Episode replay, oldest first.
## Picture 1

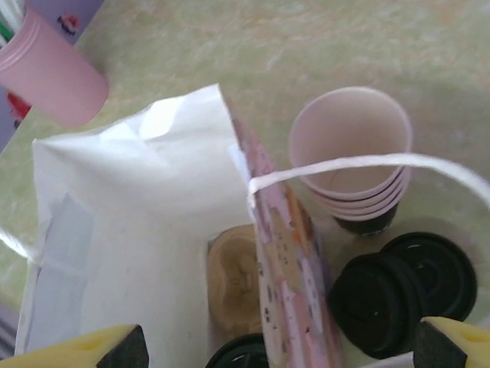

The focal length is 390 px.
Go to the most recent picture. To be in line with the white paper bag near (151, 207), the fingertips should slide 97 mm to the left.
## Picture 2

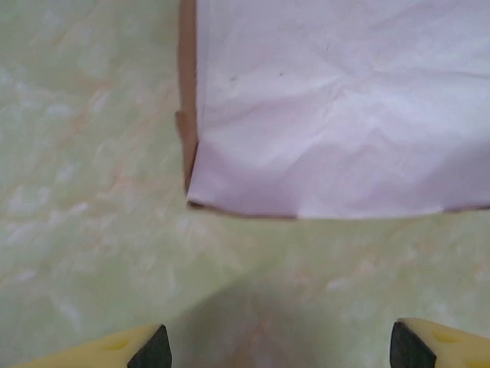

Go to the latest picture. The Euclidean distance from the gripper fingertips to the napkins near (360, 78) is 194 mm.
